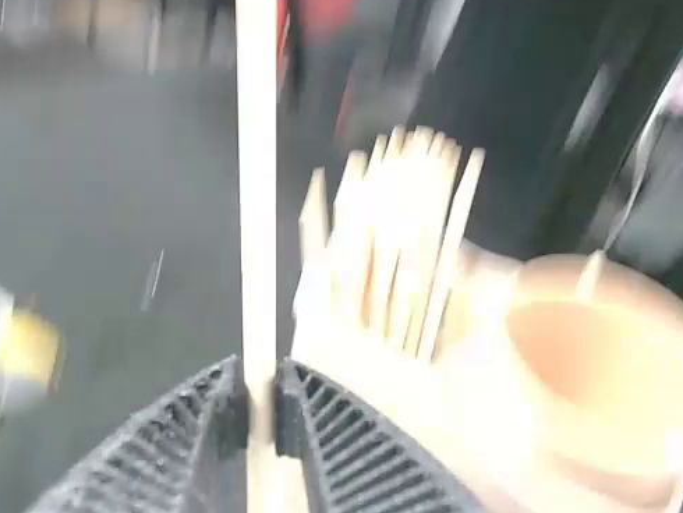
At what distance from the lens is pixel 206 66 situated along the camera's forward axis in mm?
592

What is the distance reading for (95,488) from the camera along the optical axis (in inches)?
3.41

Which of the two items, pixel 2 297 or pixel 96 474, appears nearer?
pixel 96 474

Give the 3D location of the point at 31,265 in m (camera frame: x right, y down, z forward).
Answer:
(-0.195, 0.006, 0.389)

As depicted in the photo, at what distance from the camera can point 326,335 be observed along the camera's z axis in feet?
0.89

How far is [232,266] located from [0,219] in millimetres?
157

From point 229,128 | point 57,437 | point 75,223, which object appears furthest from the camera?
point 229,128

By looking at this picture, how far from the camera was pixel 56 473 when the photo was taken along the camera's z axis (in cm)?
30.7

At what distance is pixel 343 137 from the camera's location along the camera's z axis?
569 mm

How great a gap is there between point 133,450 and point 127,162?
0.42 metres

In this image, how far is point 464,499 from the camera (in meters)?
0.09

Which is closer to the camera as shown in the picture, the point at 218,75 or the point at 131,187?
the point at 131,187

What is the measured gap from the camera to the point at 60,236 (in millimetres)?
410

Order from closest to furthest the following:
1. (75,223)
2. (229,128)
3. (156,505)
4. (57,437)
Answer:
(156,505), (57,437), (75,223), (229,128)

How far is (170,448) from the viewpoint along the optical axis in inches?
3.73

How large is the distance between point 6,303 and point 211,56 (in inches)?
13.16

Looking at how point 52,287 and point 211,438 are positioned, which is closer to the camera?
point 211,438

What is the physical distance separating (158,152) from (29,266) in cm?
14.6

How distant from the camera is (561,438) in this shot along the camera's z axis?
8.18 inches

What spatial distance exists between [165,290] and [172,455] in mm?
316

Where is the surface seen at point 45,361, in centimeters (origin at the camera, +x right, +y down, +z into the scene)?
(-16.6, 5.9, 34.6)

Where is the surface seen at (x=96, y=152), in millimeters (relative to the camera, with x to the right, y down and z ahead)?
(-188, -80, 478)

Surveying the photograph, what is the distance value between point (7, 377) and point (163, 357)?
0.274ft
